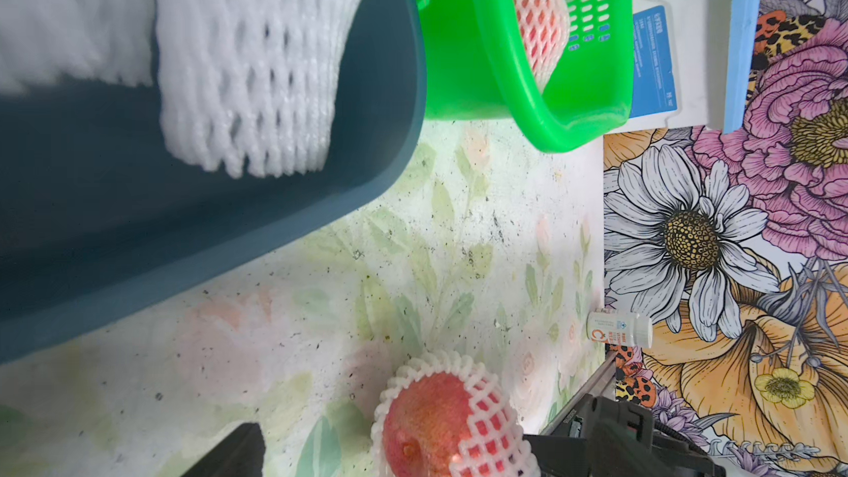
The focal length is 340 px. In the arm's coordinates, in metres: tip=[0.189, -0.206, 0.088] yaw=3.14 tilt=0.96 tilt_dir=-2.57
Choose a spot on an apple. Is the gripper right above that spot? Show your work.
Apple: at (420, 443)
Spot straight below the gripper: (281, 372)
Offset right in the image ≈ 0.046 m
Offset up in the image ≈ -0.034 m
Image right, in the arm's axes = (cos(yaw), sin(yaw)) = (cos(3.14), sin(3.14)) = (-1.000, 0.002)
Image up, in the arm's axes = (-sin(yaw), cos(yaw)) = (-0.002, -1.000)
Move = offset right * image right + offset up * image up = 0.046 * (-1.000, 0.002) + (-0.034) * (-0.002, -1.000) = (-0.046, 0.034) m
New position = tip + move = (0.189, -0.206) + (-0.046, 0.034) = (0.143, -0.172) m
Distance to move = sqrt((-0.046)^2 + 0.034^2) = 0.057 m
Lined up (within 0.02 m)? 0.057 >= 0.02, so no
